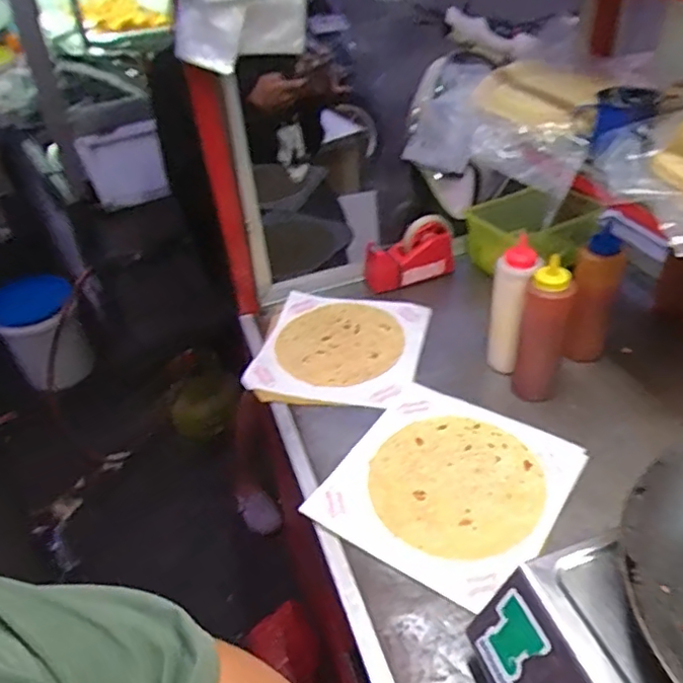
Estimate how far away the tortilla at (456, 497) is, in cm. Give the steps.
Edges: (368, 488), (546, 488)
Actual span ~ 21.6 cm
Apparent span = 546 - 368 = 178 px
Focal length ~ 590 px
Depth = focal length * actual span / apparent span = 590 * 21.6 / 178 = 71.6 cm
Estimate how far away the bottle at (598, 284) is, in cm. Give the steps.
Edges: (611, 224), (575, 362)
Actual span ~ 19.5 cm
Apparent span = sqrt((611 - 575)**2 + (362 - 224)**2) = 143 px
Depth = focal length * actual span / apparent span = 590 * 19.5 / 143 = 80.5 cm
